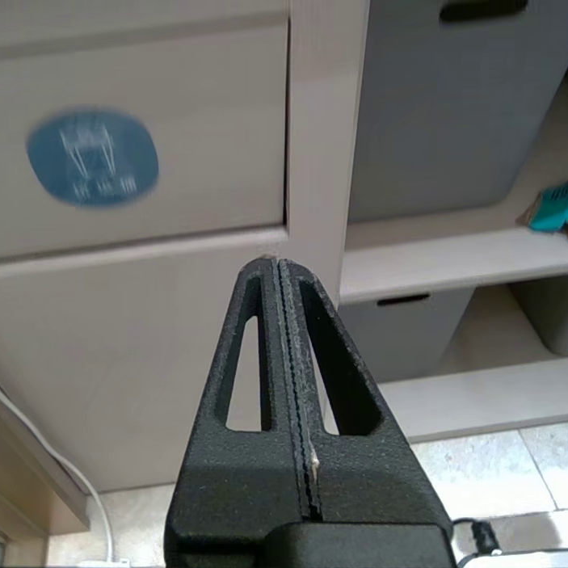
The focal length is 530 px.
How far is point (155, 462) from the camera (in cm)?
78.9
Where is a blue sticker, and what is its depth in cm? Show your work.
Position in the image: (91, 152)
Opposite edges: (31, 165), (155, 150)
Apparent span = √((155 − 31)² + (165 − 150)²) = 125 px
Physical span ≈ 9.5 cm
Distance from the camera = focal length × physical span / apparent span = 530 × 9.5 / 125 = 40.3 cm
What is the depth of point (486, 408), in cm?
91.1
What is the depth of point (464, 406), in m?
0.917
